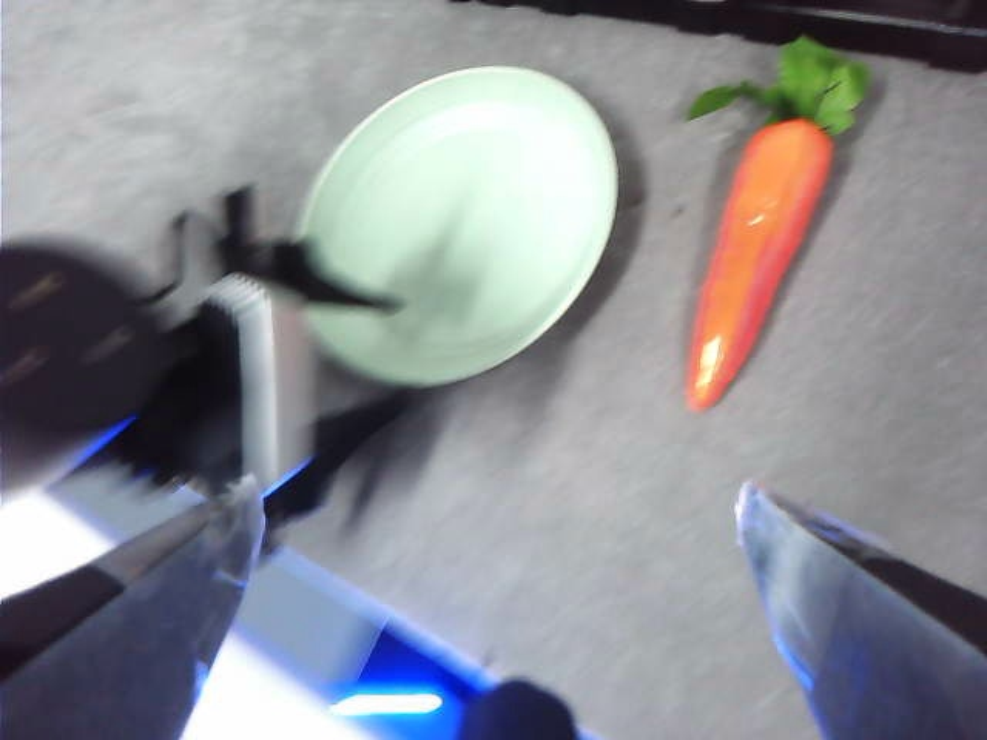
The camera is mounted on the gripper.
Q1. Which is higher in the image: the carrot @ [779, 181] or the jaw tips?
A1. The carrot @ [779, 181] is higher in the image.

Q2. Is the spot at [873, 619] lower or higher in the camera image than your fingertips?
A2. In the camera image, the spot at [873, 619] appears lower than the fingertips.

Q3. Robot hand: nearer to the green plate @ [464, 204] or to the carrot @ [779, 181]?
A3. Between the carrot @ [779, 181] and the green plate @ [464, 204], the end-of-arm tool is nearest to the carrot.

